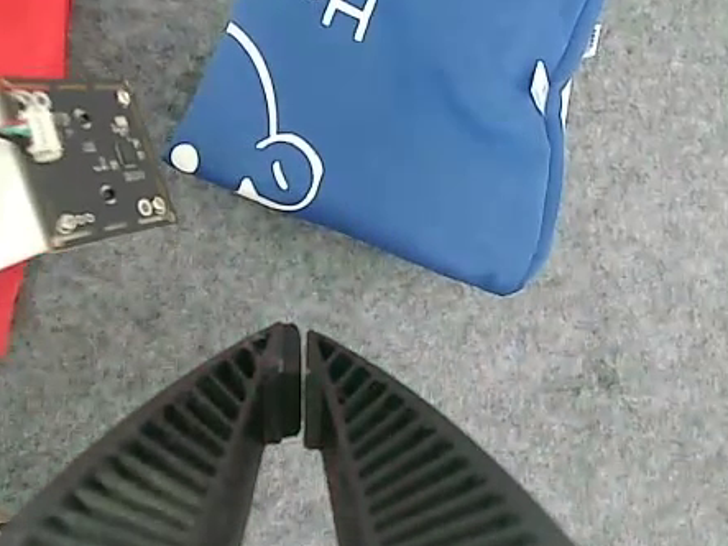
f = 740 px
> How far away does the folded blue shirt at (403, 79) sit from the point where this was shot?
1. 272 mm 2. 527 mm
1.
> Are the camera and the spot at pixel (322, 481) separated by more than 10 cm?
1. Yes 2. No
1.
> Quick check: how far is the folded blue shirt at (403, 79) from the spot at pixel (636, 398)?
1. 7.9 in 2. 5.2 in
1.
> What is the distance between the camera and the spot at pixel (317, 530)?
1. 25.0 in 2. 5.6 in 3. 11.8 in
3.
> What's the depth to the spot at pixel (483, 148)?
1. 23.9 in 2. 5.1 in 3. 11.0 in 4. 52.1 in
3.
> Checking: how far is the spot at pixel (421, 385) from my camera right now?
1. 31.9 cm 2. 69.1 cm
1.
